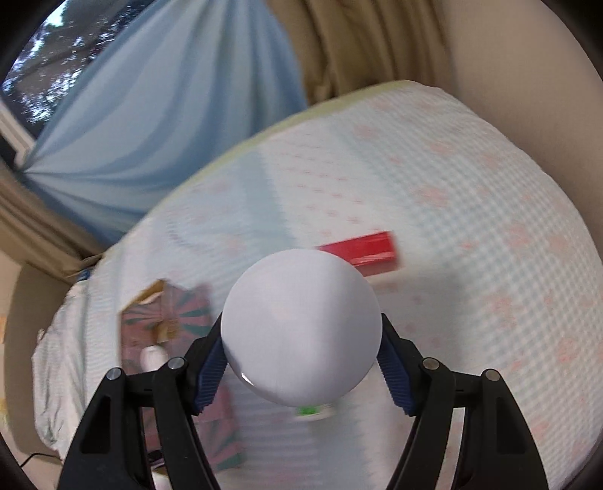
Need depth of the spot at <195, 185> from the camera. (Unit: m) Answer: It's roughly 0.60 meters from the lens.
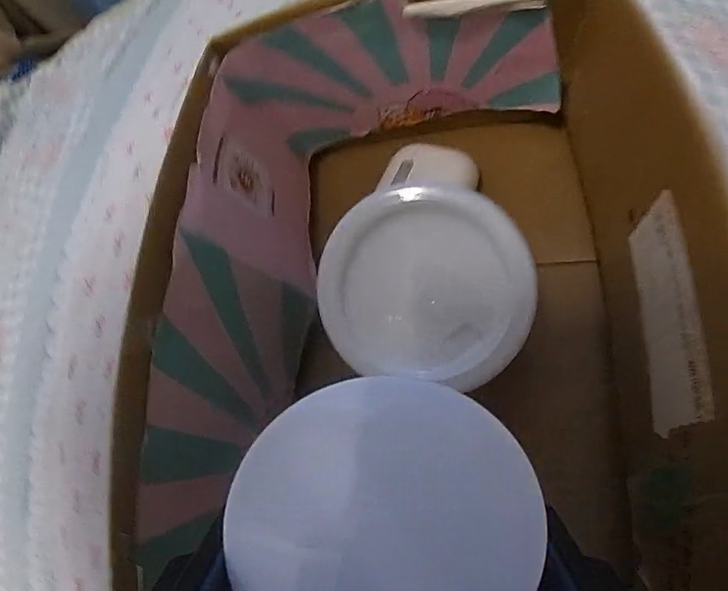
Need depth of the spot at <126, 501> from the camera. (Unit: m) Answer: It's roughly 0.11 meters from the lens.
